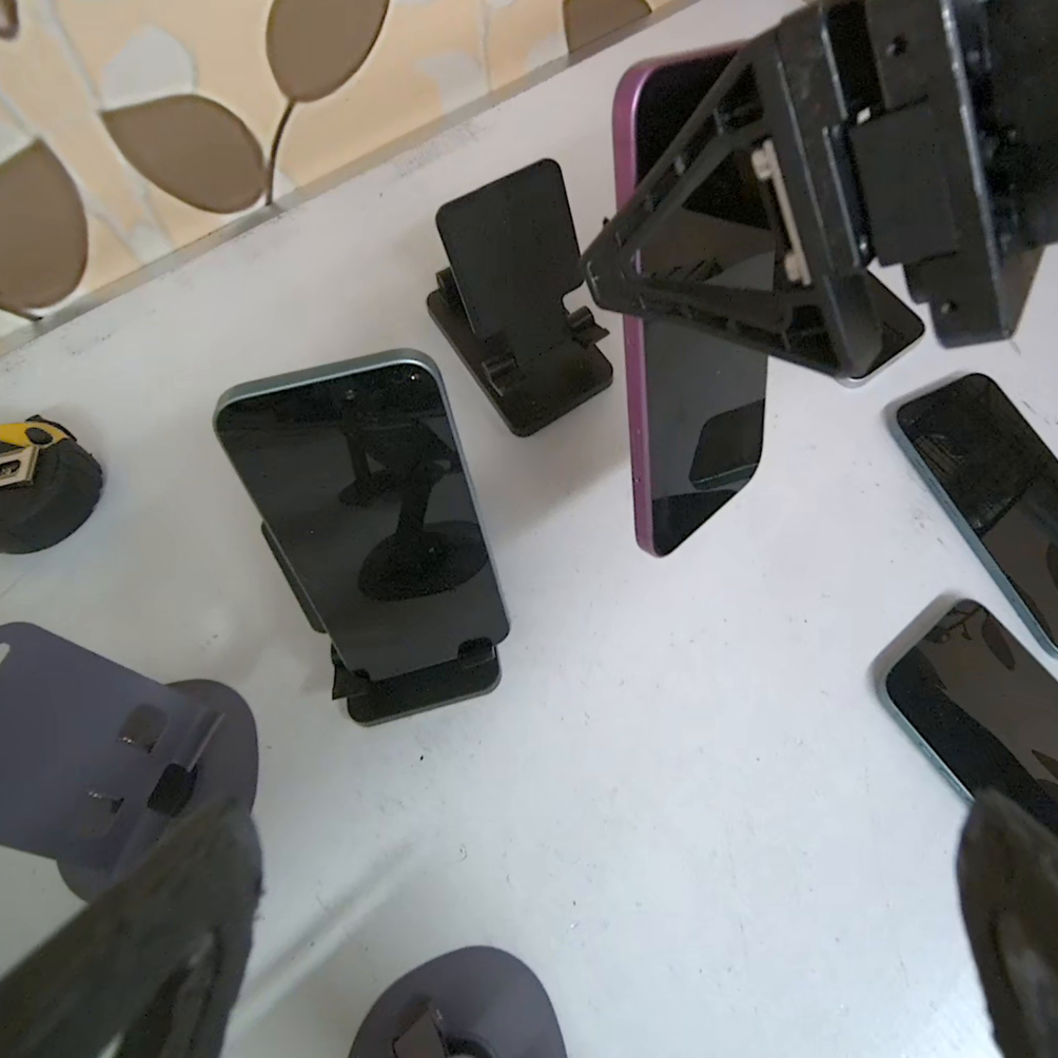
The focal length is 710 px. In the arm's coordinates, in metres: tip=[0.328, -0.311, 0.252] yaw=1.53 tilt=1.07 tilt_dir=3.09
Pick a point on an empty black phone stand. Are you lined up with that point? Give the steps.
Empty black phone stand: pixel (517, 287)
Going straight down, the gripper lands at: (588, 920)
Error right in the image ~ -0.040 m
Error up in the image ~ 0.255 m
Image right, in the arm's axes = (cos(yaw), sin(yaw)) = (cos(1.53), sin(1.53)) = (0.041, 0.999)
Image up, in the arm's axes = (-sin(yaw), cos(yaw)) = (-0.999, 0.041)
Move = error right * image right + error up * image up = -0.040 * (0.041, 0.999) + 0.255 * (-0.999, 0.041) = (-0.256, -0.030) m
New position = tip + move = (0.328, -0.311) + (-0.256, -0.030) = (0.072, -0.341) m
Length of the move = sqrt((-0.256)**2 + (-0.030)**2) = 0.258 m
Lined up (within 0.02 m)? 0.258 >= 0.02, so no
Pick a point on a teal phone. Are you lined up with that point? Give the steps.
Teal phone: pixel (357, 506)
Going straight down, the gripper lands at: (588, 920)
Error right in the image ~ -0.085 m
Error up in the image ~ 0.112 m
Image right, in the arm's axes = (cos(yaw), sin(yaw)) = (cos(1.53), sin(1.53)) = (0.041, 0.999)
Image up, in the arm's axes = (-sin(yaw), cos(yaw)) = (-0.999, 0.041)
Move = error right * image right + error up * image up = -0.085 * (0.041, 0.999) + 0.112 * (-0.999, 0.041) = (-0.115, -0.080) m
New position = tip + move = (0.328, -0.311) + (-0.115, -0.080) = (0.213, -0.391) m
Length of the move = sqrt((-0.115)**2 + (-0.080)**2) = 0.140 m
Lined up (within 0.02 m)? 0.140 >= 0.02, so no
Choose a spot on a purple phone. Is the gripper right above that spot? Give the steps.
Purple phone: pixel (697, 416)
Going straight down, the gripper lands at: (588, 920)
Error right in the image ~ 0.032 m
Error up in the image ~ 0.123 m
Image right, in the arm's axes = (cos(yaw), sin(yaw)) = (cos(1.53), sin(1.53)) = (0.041, 0.999)
Image up, in the arm's axes = (-sin(yaw), cos(yaw)) = (-0.999, 0.041)
Move = error right * image right + error up * image up = 0.032 * (0.041, 0.999) + 0.123 * (-0.999, 0.041) = (-0.122, 0.037) m
New position = tip + move = (0.328, -0.311) + (-0.122, 0.037) = (0.206, -0.274) m
Length of the move = sqrt((-0.122)**2 + 0.037**2) = 0.127 m
Lined up (within 0.02 m)? 0.127 >= 0.02, so no
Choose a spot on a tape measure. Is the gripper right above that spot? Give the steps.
Tape measure: pixel (15, 487)
Going straight down, the gripper lands at: (588, 920)
Error right in the image ~ -0.284 m
Error up in the image ~ 0.167 m
Image right, in the arm's axes = (cos(yaw), sin(yaw)) = (cos(1.53), sin(1.53)) = (0.041, 0.999)
Image up, in the arm's axes = (-sin(yaw), cos(yaw)) = (-0.999, 0.041)
Move = error right * image right + error up * image up = -0.284 * (0.041, 0.999) + 0.167 * (-0.999, 0.041) = (-0.178, -0.277) m
New position = tip + move = (0.328, -0.311) + (-0.178, -0.277) = (0.150, -0.588) m
Length of the move = sqrt((-0.178)**2 + (-0.277)**2) = 0.329 m
Lined up (within 0.02 m)? 0.329 >= 0.02, so no
